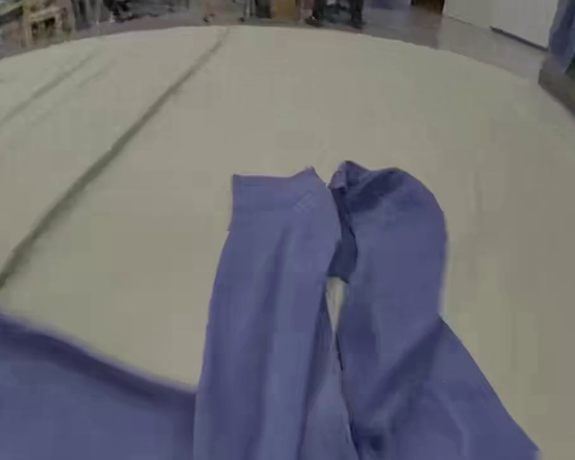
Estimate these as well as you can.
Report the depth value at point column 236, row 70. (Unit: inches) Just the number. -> 25.0
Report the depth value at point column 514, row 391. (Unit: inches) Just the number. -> 8.6
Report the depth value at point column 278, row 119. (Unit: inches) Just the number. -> 18.9
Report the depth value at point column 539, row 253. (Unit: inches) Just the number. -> 13.1
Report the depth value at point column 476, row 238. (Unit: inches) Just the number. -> 13.2
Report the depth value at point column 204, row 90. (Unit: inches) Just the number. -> 21.9
